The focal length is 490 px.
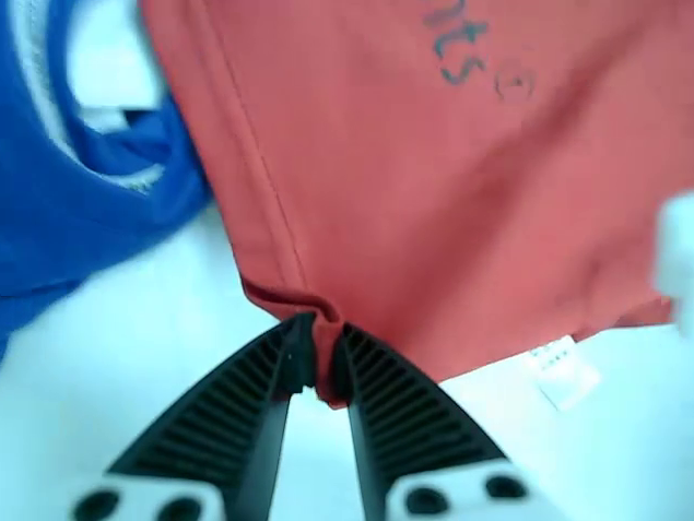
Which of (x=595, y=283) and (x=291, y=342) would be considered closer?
(x=291, y=342)

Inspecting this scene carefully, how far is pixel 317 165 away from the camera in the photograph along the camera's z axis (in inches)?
6.30

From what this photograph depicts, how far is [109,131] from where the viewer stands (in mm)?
150

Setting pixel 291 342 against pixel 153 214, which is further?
pixel 153 214

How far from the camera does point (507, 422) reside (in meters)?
0.19

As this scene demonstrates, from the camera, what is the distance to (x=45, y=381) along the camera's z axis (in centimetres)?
19.7

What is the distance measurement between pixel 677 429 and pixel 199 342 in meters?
0.19

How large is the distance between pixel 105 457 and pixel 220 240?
0.11m

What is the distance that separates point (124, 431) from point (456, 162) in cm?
16.8

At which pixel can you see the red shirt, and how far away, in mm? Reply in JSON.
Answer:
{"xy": [434, 196], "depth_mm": 169}

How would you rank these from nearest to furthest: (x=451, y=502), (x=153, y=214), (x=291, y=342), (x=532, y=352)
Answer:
1. (x=451, y=502)
2. (x=291, y=342)
3. (x=153, y=214)
4. (x=532, y=352)

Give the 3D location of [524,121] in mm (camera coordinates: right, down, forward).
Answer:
(63, -49, 176)

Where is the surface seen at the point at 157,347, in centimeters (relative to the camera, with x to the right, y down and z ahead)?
(-7.3, 3.4, 19.1)

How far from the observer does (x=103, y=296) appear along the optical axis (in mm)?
186

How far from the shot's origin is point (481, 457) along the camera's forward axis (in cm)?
8.4

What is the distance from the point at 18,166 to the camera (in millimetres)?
137

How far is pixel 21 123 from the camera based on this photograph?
0.13m

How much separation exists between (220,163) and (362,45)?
60 mm

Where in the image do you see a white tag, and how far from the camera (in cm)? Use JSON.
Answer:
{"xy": [562, 365], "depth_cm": 18.7}
